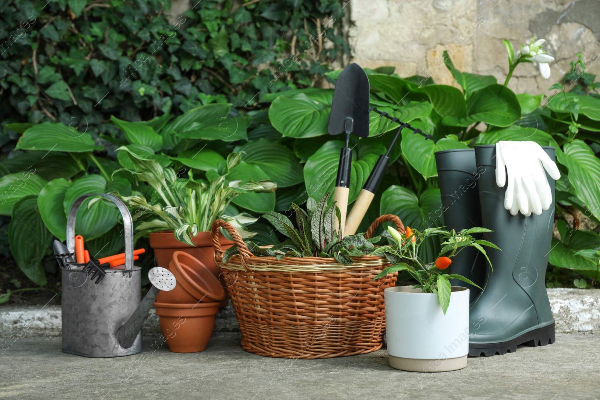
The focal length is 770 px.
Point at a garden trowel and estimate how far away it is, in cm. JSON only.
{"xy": [348, 123], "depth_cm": 152.5}
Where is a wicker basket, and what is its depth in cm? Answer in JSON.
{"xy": [306, 301], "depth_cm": 126.6}
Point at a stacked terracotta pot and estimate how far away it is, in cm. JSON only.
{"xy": [189, 305], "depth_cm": 134.8}
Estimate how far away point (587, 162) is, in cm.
166.0
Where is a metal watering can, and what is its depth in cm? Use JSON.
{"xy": [108, 298], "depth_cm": 134.1}
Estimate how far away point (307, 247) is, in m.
1.32
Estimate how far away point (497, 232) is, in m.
1.34
